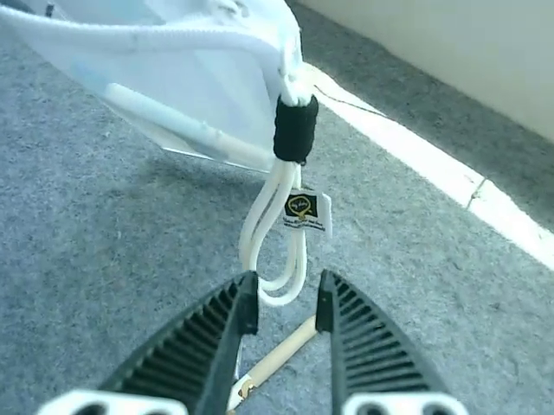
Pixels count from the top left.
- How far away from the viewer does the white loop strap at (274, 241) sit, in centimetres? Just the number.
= 31.1
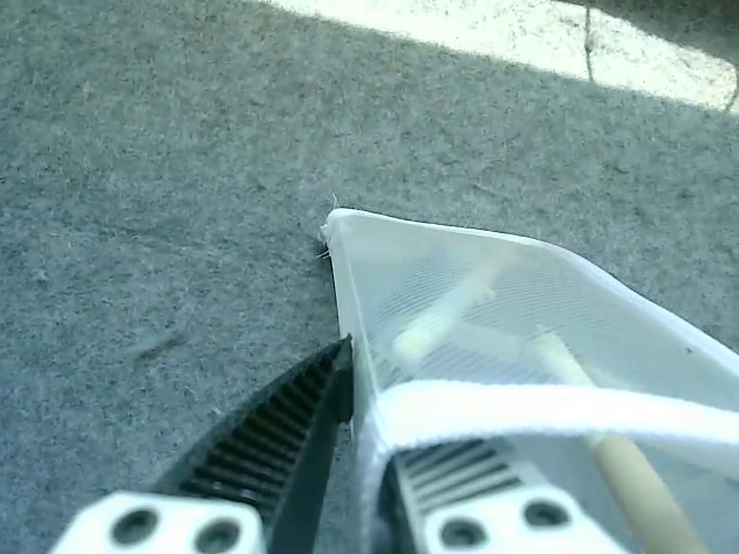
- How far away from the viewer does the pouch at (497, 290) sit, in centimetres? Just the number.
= 23.7
